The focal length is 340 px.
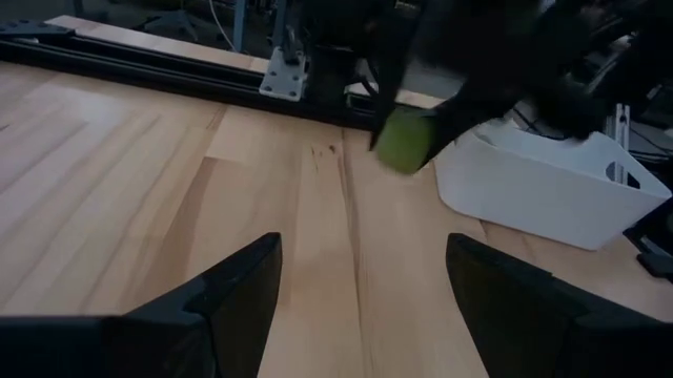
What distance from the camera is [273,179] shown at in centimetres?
31.9

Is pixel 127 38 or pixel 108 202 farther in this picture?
pixel 127 38

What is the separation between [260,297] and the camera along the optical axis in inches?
3.28

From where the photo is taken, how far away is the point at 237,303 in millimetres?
70

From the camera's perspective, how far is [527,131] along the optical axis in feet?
1.369

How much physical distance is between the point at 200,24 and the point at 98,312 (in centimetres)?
327.0

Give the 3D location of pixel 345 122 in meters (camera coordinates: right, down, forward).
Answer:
(0.008, -0.088, 0.431)

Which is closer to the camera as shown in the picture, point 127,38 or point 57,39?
point 57,39

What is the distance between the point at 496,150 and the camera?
0.294m

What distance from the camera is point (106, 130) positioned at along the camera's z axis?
0.316m

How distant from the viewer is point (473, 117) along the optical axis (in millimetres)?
216

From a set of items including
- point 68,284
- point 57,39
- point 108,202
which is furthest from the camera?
point 57,39

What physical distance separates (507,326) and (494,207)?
0.282 meters

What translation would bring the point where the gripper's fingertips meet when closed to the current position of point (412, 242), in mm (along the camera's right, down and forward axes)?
(54, 24, 188)

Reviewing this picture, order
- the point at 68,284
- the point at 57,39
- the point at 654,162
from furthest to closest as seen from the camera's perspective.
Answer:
the point at 654,162 → the point at 57,39 → the point at 68,284

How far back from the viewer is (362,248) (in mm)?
277

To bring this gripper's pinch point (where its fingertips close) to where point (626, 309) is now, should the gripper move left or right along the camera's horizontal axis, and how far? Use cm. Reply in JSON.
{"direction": "right", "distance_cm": 4.2}

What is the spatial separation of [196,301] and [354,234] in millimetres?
228

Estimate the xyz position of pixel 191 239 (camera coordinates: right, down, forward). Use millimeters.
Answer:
(-105, 34, 242)

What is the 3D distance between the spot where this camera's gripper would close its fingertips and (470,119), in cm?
14.7

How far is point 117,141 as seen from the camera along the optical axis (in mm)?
309

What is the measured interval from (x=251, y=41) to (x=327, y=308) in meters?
3.088

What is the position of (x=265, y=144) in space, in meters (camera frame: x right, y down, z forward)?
(-0.078, -0.051, 0.363)

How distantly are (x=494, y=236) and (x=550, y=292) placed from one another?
28.6 cm

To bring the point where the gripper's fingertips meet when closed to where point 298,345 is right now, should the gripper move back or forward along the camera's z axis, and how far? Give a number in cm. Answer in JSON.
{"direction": "forward", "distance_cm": 9.1}

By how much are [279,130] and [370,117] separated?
11.9 centimetres

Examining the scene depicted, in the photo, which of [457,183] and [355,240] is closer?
[355,240]
